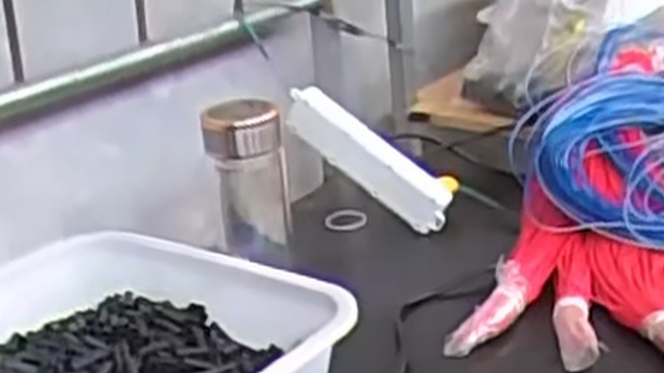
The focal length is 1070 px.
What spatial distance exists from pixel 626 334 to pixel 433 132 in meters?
0.476

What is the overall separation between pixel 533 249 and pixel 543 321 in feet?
0.310

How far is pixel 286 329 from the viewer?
85.4 cm

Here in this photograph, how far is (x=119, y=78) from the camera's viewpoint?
103.5cm

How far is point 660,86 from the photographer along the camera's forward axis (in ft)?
4.043

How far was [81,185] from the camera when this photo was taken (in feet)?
3.530

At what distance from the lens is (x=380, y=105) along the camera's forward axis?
140.7 cm

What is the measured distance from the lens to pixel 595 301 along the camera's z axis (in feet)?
2.962

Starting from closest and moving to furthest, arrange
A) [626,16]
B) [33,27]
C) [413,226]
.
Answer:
[33,27] < [413,226] < [626,16]

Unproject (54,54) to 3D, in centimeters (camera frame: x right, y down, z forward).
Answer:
(-25.6, -12.2, 103.8)

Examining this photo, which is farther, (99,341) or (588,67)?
(588,67)

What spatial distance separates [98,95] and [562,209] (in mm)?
449

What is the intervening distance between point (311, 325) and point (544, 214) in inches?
11.90

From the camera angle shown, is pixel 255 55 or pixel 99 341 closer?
pixel 99 341

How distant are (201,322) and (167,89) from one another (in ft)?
0.966

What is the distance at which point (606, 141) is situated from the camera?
3.643ft

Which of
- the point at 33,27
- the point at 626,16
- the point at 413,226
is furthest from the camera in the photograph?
the point at 626,16

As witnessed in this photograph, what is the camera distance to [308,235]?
3.607ft

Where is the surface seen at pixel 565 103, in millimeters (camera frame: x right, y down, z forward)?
(257, -92, 1163)

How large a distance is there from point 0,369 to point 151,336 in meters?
0.115

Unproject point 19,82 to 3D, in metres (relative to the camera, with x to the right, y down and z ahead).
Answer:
(-0.252, -0.084, 0.908)

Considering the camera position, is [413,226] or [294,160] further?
[294,160]

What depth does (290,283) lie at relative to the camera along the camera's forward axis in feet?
2.820
